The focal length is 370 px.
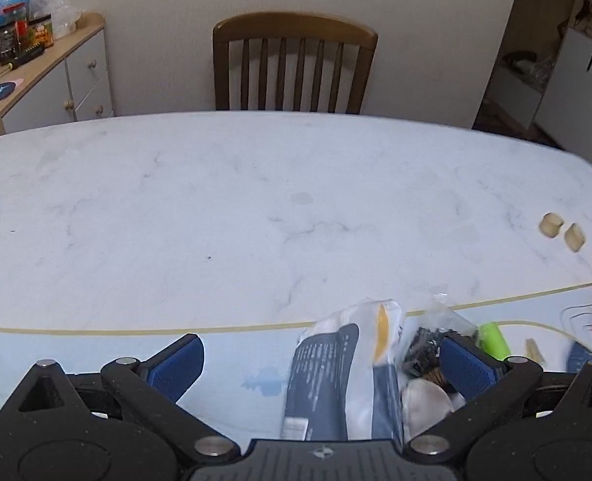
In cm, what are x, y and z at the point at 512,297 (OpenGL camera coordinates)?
(18.3, -4.7, -27.1)

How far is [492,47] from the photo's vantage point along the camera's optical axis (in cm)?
103.5

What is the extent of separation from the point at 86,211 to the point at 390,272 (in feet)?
0.899

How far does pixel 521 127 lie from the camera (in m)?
2.313

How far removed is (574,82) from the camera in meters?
1.706

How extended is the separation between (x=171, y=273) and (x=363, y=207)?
17.9 cm

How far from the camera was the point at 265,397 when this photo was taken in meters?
0.202

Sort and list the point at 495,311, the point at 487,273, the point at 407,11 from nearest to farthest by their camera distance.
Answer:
the point at 495,311, the point at 487,273, the point at 407,11

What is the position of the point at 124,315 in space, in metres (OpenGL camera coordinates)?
(-0.119, -0.051, -0.232)

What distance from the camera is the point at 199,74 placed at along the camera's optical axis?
3.266 ft

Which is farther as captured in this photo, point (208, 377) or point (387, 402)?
point (208, 377)

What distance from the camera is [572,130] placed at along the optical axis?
181.8cm

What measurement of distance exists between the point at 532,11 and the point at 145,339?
10.627 feet

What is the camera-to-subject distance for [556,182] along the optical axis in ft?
1.398

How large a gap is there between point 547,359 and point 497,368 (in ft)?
0.655

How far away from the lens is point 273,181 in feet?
1.145

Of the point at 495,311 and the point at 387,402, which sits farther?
the point at 495,311
